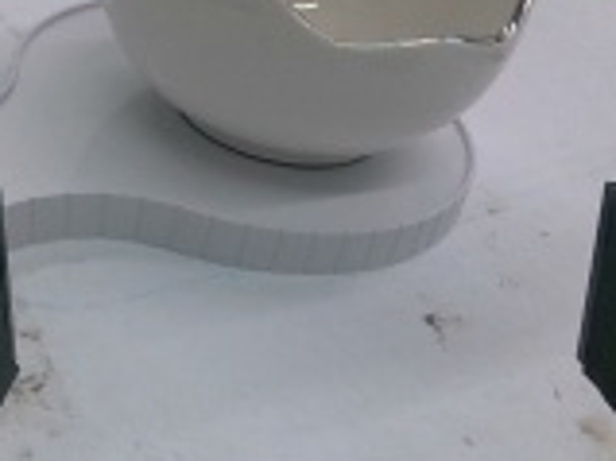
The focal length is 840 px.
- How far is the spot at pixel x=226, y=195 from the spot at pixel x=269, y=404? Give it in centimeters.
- 7.2 centimeters.
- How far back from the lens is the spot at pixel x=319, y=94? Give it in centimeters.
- 23.1 centimeters.
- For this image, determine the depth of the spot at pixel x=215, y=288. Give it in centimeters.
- 23.7 centimeters.
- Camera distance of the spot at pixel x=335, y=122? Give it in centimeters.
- 24.0 centimeters.
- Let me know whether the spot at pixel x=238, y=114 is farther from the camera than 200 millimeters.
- Yes.
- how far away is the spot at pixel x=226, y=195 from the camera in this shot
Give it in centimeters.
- 25.3 centimeters.
